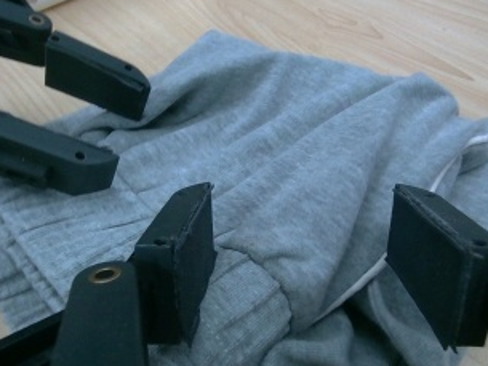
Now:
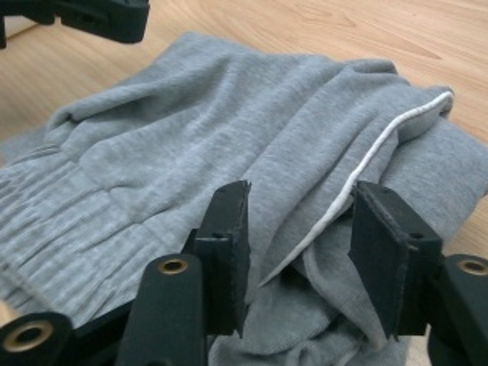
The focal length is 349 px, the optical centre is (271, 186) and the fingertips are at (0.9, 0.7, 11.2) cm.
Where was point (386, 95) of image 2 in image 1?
[440, 118]
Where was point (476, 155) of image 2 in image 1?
out of view
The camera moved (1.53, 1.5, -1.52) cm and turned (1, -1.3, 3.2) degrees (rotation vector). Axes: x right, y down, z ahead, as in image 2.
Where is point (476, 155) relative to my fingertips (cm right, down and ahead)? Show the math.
Match in image 1: out of view, so can't triangulate
Estimated depth ≈ 12.6 cm
Right of the camera = (x - centre x) × depth / focal length = (476 - 271) × 12.6 / 349 = 7.4 cm
Down from the camera = (y - centre y) × depth / focal length = (155 - 186) × 12.6 / 349 = -1.1 cm
From the fingertips = (right, down, depth) - fingertips = (7.4, -1.1, 12.6) - (0.9, 0.7, 11.2) = (6.5, -1.8, 1.4) cm
Between the fingers? no
